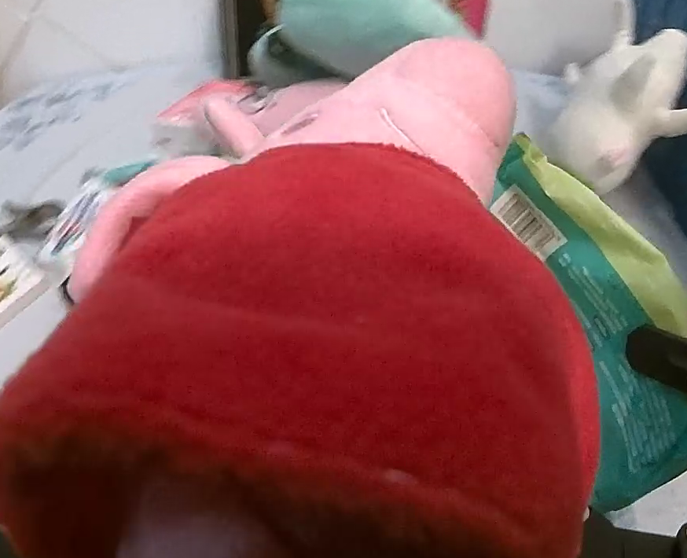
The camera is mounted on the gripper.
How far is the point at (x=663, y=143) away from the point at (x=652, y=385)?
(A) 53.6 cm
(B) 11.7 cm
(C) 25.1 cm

A

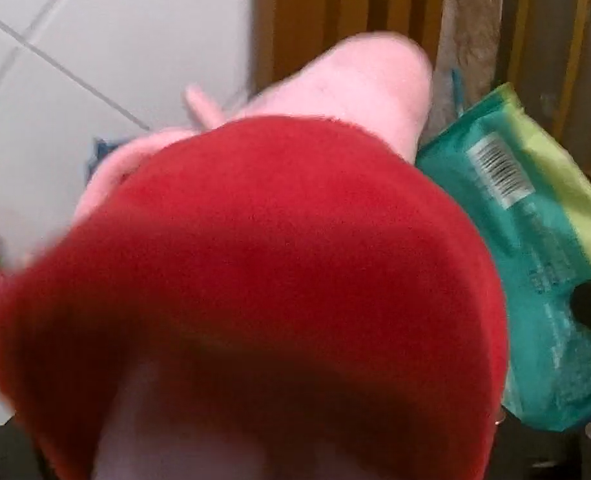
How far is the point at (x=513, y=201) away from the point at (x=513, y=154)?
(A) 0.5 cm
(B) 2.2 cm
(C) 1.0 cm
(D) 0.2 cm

B

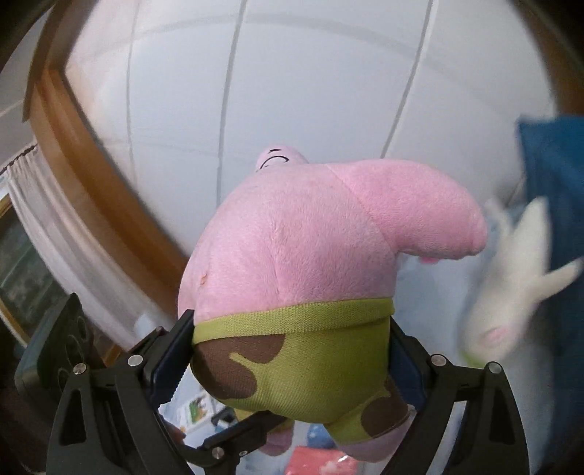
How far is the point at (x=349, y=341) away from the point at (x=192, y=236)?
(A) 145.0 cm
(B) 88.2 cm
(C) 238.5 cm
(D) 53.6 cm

B

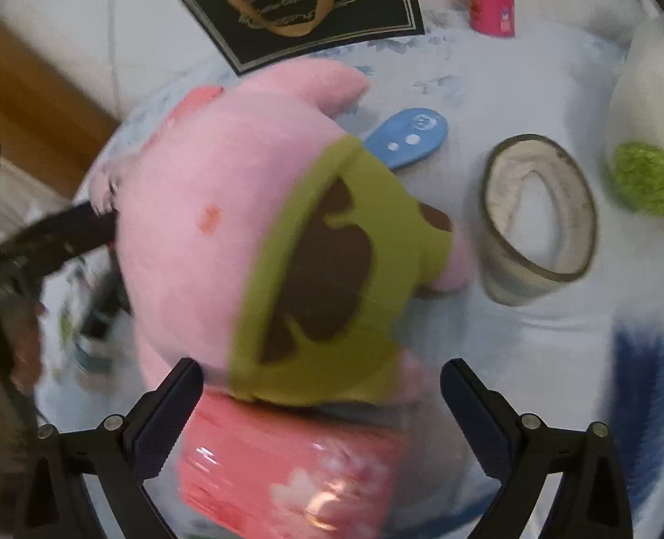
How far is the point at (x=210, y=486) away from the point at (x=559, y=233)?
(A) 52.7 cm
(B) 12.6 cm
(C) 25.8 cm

C

